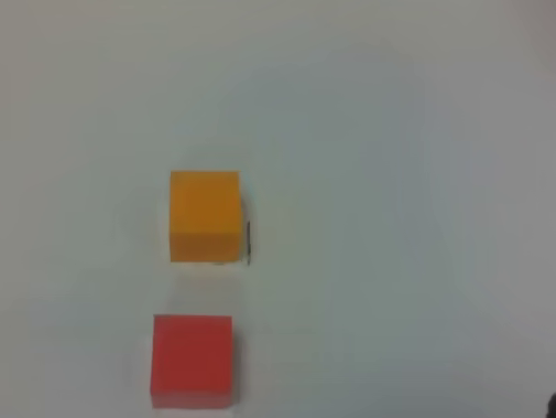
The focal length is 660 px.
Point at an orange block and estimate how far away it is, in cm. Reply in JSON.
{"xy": [204, 215], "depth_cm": 36.3}
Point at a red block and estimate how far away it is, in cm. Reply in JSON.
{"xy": [193, 361], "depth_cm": 32.9}
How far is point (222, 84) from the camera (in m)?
0.45
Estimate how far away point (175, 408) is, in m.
0.35
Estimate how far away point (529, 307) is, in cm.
39.2
